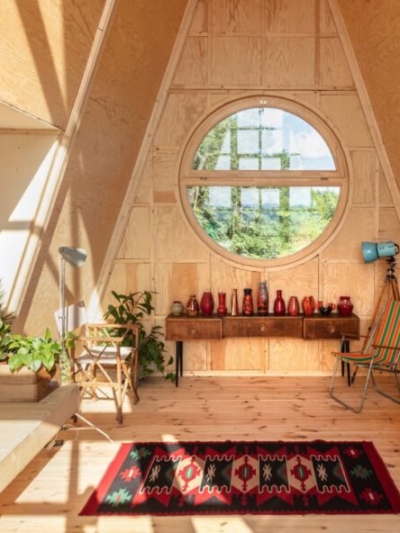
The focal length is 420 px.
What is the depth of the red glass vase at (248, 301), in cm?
474.6
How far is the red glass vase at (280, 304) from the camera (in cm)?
472.3
